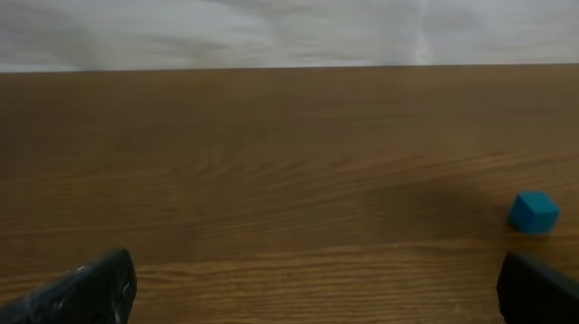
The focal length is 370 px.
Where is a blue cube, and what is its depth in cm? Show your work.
Position in the image: (534, 213)
Endpoints: (524, 232), (544, 193)
Size in pixels = √((544 − 524)² + (232 − 193)²) = 44 px
Real size ≈ 3.9 cm
Distance from the camera = focal length × real size ÷ size in pixels = 370 × 3.9 ÷ 44 = 32.8 cm
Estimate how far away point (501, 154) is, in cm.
42.7
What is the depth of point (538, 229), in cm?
32.4
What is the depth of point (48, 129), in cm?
44.2
